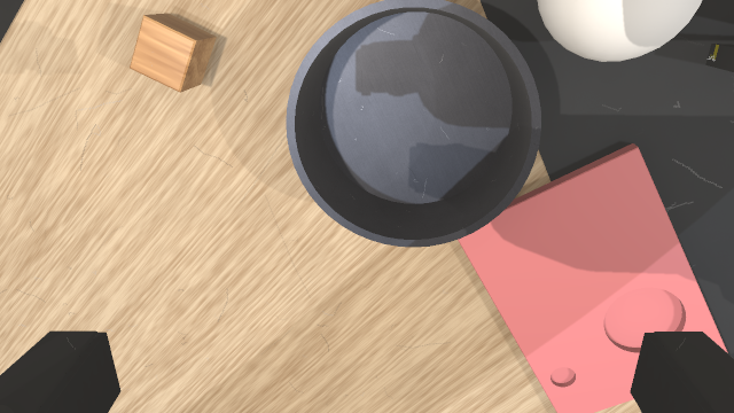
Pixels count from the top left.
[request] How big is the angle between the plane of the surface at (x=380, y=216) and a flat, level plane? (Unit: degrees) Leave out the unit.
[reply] 85
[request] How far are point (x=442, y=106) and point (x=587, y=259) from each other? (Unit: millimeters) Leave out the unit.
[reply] 122
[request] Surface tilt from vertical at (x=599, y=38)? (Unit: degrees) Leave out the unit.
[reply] 41
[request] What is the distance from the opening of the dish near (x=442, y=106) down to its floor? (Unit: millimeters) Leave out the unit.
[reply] 42
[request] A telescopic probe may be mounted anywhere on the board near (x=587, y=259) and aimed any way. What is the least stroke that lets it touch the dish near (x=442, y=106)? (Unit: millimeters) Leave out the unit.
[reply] 15
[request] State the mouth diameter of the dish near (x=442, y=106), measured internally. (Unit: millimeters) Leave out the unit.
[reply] 110
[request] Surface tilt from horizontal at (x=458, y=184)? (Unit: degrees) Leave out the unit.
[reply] 1
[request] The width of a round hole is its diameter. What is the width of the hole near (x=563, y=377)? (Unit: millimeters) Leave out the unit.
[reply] 15
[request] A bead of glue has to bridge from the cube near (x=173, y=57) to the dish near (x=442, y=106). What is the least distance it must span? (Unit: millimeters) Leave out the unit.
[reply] 56
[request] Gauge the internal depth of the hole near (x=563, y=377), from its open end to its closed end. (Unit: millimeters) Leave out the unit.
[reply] 4
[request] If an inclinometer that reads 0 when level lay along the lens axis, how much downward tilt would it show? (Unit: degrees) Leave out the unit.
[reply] 67
